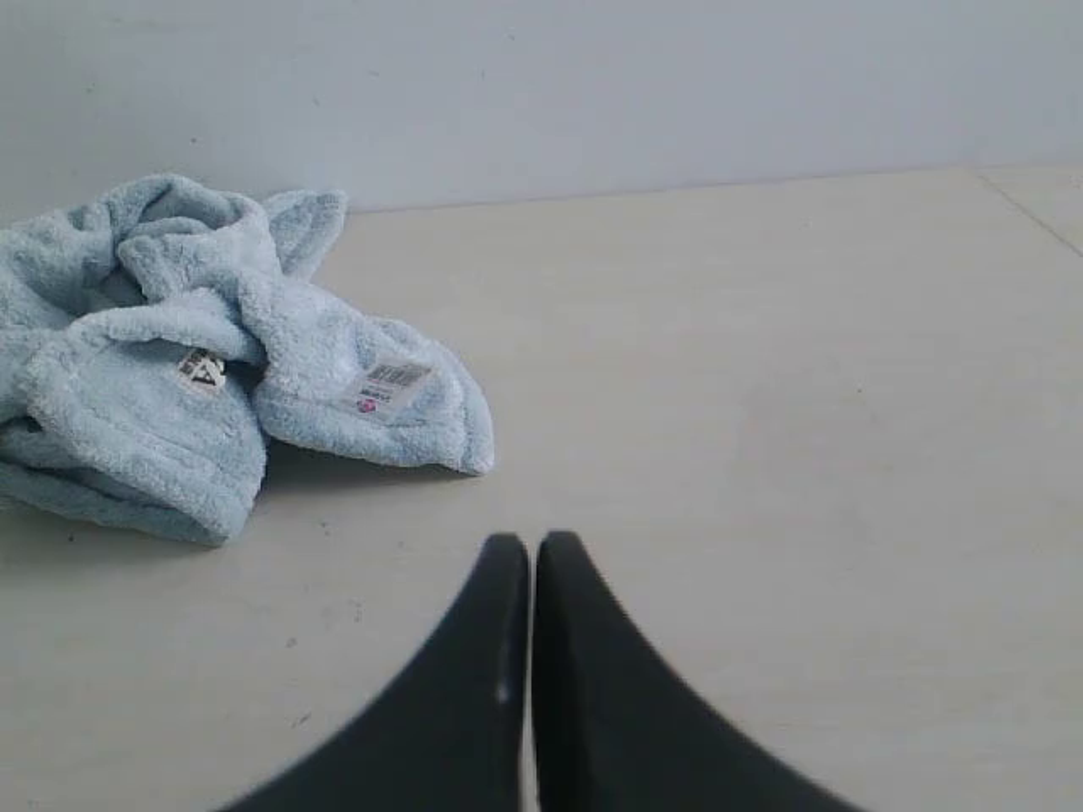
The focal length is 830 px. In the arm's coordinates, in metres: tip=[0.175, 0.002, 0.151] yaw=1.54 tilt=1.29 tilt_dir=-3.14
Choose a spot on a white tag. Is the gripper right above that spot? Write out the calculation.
White tag: pixel (393, 386)
Spot straight below the gripper: below the picture
Gap right in the picture ≈ -0.079 m
Gap up in the picture ≈ 0.232 m
Picture right, in the arm's axes = (cos(yaw), sin(yaw)) = (cos(1.54), sin(1.54)) = (0.031, 1.000)
Picture up, in the arm's axes = (-sin(yaw), cos(yaw)) = (-1.000, 0.031)
Move = gap right * picture right + gap up * picture up = -0.079 * (0.031, 1.000) + 0.232 * (-1.000, 0.031) = (-0.234, -0.072) m
Goal = tip + move = (0.175, 0.002) + (-0.234, -0.072) = (-0.059, -0.070) m
Length of the move = sqrt((-0.234)^2 + (-0.072)^2) = 0.245 m
Lined up (within 0.02 m)? 0.245 >= 0.02, so no
